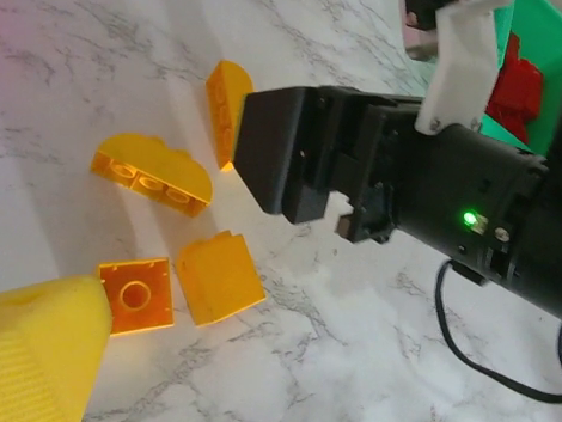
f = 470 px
Q: Need to know how long the curved orange lego near <133, 159> is before moving on.
[A] 6.1 cm [B] 60.9 cm [C] 13.2 cm [D] 28.3 cm
A: A
Q: Depth of the small square orange lego near <136, 285> from the viewer?
[A] 21.5 cm [B] 11.9 cm
A: A
Q: The curved orange lego near <133, 159> from the small square orange lego near <136, 285>, distance?
[A] 1.8 cm [B] 6.5 cm [C] 3.4 cm [D] 1.0 cm
A: B
